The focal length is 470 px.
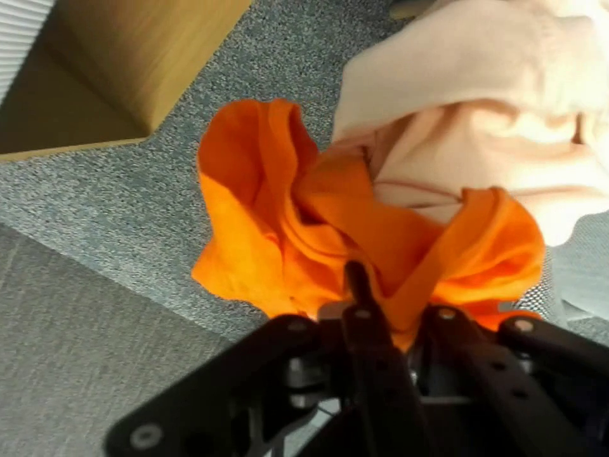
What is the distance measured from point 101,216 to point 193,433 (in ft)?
3.536

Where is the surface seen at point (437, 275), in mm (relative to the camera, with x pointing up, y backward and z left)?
(-14, -141, -40)

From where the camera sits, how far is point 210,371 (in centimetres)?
10.1

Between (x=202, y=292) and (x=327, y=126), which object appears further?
(x=202, y=292)

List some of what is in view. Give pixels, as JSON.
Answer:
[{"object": "orange cloth", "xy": [241, 253]}]

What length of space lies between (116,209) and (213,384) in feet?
3.441

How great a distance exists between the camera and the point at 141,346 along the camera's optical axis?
115.1cm

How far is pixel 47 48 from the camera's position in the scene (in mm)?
912

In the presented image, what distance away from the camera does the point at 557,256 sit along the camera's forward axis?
57.9 cm

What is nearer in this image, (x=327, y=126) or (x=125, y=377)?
(x=327, y=126)

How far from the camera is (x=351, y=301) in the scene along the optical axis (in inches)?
5.54

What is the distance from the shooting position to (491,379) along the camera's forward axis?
9.4 cm

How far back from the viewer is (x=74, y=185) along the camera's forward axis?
1.048 metres

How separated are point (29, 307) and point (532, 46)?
1228 mm

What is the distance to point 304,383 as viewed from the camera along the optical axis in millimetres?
120

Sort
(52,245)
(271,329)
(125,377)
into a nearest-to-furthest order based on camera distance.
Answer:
(271,329), (52,245), (125,377)

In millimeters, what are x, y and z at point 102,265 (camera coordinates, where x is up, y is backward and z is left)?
(-88, -1090, 478)

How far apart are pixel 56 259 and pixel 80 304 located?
0.123 meters
